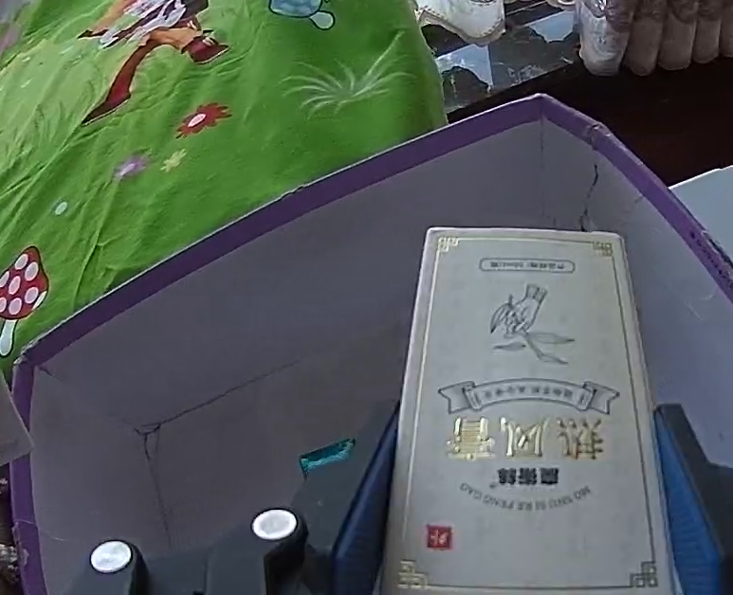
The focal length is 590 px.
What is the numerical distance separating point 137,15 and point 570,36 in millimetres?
874

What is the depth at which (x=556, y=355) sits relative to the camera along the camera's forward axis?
11.7 cm

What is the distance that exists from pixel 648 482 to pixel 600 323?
3.9cm

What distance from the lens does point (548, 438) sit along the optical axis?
10.5 centimetres

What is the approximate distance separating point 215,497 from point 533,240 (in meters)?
0.255

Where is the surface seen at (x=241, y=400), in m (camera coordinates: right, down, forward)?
(-0.077, 0.061, 0.343)

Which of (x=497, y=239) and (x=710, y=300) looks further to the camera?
(x=710, y=300)

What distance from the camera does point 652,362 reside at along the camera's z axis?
26.8 centimetres

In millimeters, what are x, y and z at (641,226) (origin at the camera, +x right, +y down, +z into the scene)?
(116, -30, 228)

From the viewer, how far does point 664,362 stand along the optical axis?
0.256 m

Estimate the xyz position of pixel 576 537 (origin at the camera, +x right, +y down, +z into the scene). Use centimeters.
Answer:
(3.4, 4.3, 9.1)

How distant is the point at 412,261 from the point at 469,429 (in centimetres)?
20.8

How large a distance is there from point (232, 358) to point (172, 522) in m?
0.108

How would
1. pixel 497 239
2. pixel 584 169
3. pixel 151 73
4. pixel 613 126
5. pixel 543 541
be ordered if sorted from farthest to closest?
pixel 613 126
pixel 151 73
pixel 584 169
pixel 497 239
pixel 543 541

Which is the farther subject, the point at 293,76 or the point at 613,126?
the point at 613,126

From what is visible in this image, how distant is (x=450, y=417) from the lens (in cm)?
11.3

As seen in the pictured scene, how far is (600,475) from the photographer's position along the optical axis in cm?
9.8

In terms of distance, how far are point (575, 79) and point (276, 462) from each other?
3.270 feet

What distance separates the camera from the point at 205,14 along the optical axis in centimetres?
42.1

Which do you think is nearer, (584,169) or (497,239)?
(497,239)

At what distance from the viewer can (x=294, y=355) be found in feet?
1.117

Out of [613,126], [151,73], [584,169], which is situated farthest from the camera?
[613,126]

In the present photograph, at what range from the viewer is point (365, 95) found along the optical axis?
293mm
